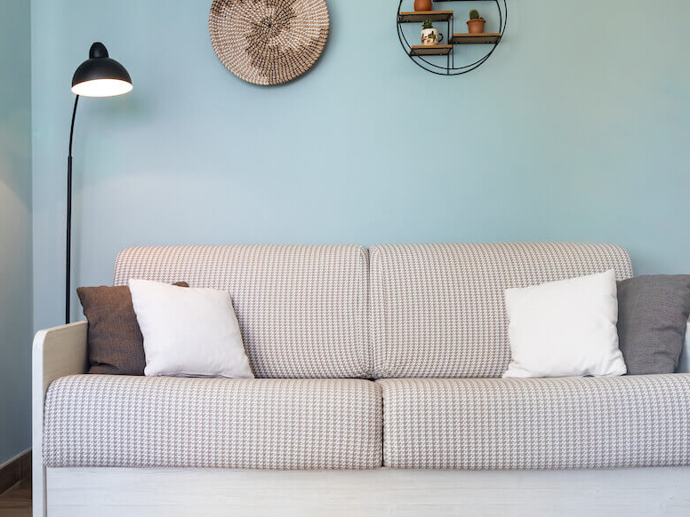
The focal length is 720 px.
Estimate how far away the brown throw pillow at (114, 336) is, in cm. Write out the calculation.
Edges: (107, 286), (119, 375)
Real size ≈ 27.1 cm
Size in the image = √((119 - 107)² + (375 - 286)²) = 90 px
Depth = focal length · real size / size in the image = 720 · 27.1 / 90 = 216.8 cm
